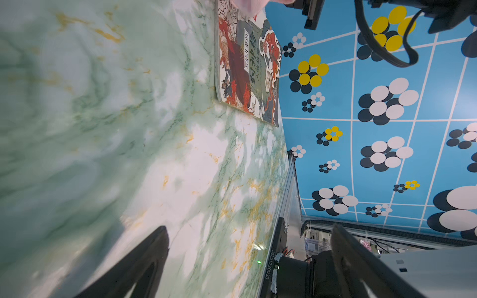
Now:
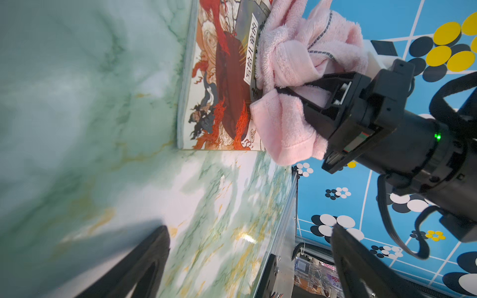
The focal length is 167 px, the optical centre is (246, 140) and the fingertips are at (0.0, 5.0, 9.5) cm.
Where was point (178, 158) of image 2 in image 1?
[214, 117]
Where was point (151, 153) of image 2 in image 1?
[203, 110]
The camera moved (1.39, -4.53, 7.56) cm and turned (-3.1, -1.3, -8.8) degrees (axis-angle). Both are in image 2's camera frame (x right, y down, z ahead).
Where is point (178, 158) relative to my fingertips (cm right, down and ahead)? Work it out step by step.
Same point in image 1: (214, 117)
Lens distortion: small
Corrected for the turn = (214, 117) rotated by (3.1, 1.3, 8.8) degrees = (222, 103)
Shift in y = 103 − 158 = -55 px
Pixels from centre = 103 − 140 = -37 px
Depth = (focal length × move down − pixels from centre × move ahead) ÷ shift = (167 × (-4.53) − (-37) × 7.56) ÷ (-55) = (-756.51 − (-279.72)) ÷ (-55) = -476.79 ÷ (-55) = 8.7 cm
Right of the camera = (x − centre x) × depth ÷ focal length = (178 − 246) × 8.7 ÷ 167 = -3.5 cm
Down from the camera = (y − centre y) × depth ÷ focal length = (158 − 140) × 8.7 ÷ 167 = 0.9 cm
From the fingertips = (right, down, depth) − fingertips = (-3.5, 0.9, 8.7) − (0.0, 5.0, 9.5) = (-3.5, -4.1, -0.8) cm
Between the fingers? no
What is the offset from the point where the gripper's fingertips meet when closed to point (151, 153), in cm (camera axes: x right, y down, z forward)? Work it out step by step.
Same point in image 1: (203, 110)
Lens distortion: small
Corrected for the turn = (203, 110) rotated by (3.1, 1.3, 8.8) degrees = (212, 95)
Shift in x = 212 − 151 = 61 px
Pixels from centre = 212 − 246 = -34 px
Depth = (focal length × move right − pixels from centre × move ahead) ÷ shift = (167 × 1.39 − (-34) × 7.56) ÷ 61 = (232.13 − (-257.04)) ÷ 61 = 489.17 ÷ 61 = 8.0 cm
Right of the camera = (x − centre x) × depth ÷ focal length = (151 − 246) × 8.0 ÷ 167 = -4.6 cm
Down from the camera = (y − centre y) × depth ÷ focal length = (153 − 140) × 8.0 ÷ 167 = 0.6 cm
From the fingertips = (right, down, depth) − fingertips = (-4.6, 0.6, 8.0) − (0.0, 5.0, 9.5) = (-4.6, -4.4, -1.5) cm
Between the fingers? no
